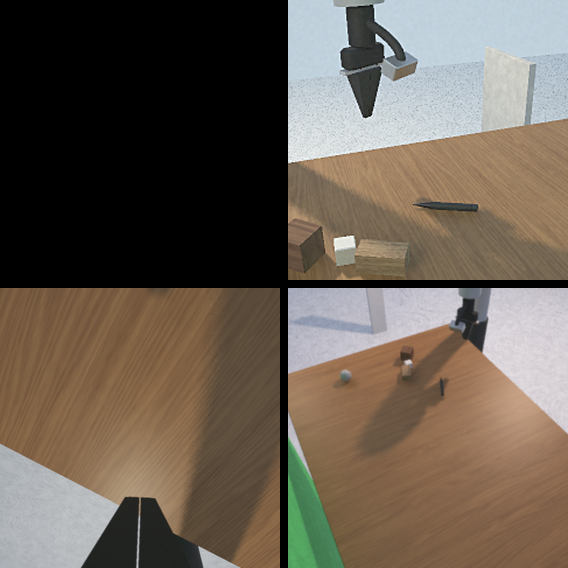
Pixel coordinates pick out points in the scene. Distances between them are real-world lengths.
> How much is the distance from the spot at (231, 291) to the spot at (21, 515)?
Around 181 cm
> camera to the spot at (89, 441) longer than camera to the spot at (21, 515)?
No
> Find the real distance, not the image one, between the spot at (89, 441) and the spot at (275, 330).
Around 20 cm
> what is distance between the spot at (76, 540) and the spot at (211, 541)
Around 161 cm
